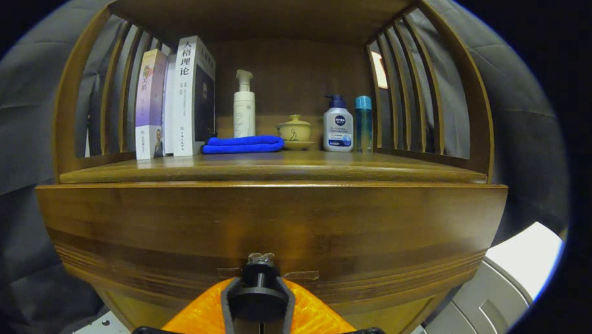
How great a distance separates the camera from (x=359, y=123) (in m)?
0.438

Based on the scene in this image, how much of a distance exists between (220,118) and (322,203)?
1.392ft

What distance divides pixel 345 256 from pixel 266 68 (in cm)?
51.1

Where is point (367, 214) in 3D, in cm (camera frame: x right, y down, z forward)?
(5.5, 3.8, 14.9)

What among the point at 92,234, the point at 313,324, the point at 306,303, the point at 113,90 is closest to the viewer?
the point at 313,324

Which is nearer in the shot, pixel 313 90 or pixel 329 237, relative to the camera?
pixel 329 237

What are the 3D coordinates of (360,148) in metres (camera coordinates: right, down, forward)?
(0.140, -0.049, 0.442)

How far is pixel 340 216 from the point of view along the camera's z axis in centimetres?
14.7

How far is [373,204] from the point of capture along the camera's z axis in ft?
0.489

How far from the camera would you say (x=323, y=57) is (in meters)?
0.494

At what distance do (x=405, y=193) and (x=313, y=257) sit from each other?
94 millimetres

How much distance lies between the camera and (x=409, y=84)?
35.8 cm

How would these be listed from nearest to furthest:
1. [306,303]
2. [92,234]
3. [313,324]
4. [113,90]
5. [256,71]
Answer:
[313,324] → [306,303] → [92,234] → [113,90] → [256,71]

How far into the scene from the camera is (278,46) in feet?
1.578

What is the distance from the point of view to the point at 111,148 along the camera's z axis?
9.83 inches

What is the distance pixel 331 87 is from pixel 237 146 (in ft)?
1.048

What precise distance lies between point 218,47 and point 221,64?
0.071m

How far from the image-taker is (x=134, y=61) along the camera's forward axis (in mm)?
270

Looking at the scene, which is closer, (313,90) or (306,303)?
(306,303)

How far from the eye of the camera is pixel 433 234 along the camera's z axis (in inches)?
6.25

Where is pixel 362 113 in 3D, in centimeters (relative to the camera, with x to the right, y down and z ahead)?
(14.4, -13.5, 43.0)

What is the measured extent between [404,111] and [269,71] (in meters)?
0.332
